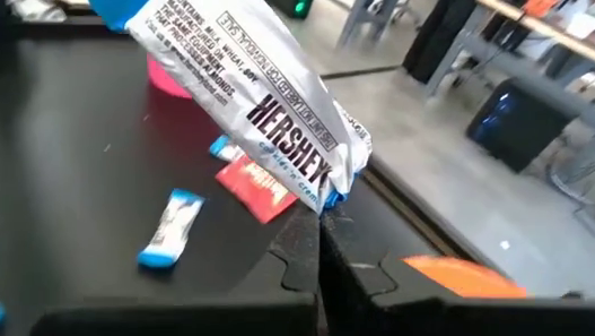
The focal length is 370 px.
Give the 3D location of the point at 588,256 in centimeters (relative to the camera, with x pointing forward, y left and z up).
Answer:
(217.4, -167.6, -50.7)

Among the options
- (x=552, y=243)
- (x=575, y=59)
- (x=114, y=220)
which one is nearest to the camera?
(x=114, y=220)

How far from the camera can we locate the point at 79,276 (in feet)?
0.95

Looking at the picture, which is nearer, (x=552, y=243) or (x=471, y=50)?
(x=552, y=243)

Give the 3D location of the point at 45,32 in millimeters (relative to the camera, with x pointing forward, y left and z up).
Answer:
(516, 371, 199)

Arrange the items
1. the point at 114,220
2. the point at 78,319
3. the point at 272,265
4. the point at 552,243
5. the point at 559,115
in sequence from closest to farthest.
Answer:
the point at 78,319 < the point at 272,265 < the point at 114,220 < the point at 552,243 < the point at 559,115

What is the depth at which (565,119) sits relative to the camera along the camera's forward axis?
8.030 ft

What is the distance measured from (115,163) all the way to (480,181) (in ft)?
7.99

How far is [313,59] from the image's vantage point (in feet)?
9.72

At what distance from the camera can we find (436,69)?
319.7 cm

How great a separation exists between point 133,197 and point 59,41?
12.72 inches

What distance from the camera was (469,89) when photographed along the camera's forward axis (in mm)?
3422

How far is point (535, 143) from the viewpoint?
258.4 centimetres

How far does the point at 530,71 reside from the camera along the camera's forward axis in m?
2.81

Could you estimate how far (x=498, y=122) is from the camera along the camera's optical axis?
270.7 centimetres

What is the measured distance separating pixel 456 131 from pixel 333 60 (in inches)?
44.54

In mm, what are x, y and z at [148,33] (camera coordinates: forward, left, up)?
(90, 38, 34)

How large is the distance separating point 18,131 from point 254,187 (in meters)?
0.26

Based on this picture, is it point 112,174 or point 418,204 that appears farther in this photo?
point 418,204

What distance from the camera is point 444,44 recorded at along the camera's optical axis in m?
3.08

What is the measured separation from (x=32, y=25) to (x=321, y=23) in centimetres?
346.5

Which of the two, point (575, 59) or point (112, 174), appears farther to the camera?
point (575, 59)

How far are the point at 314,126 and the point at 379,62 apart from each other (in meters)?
3.52
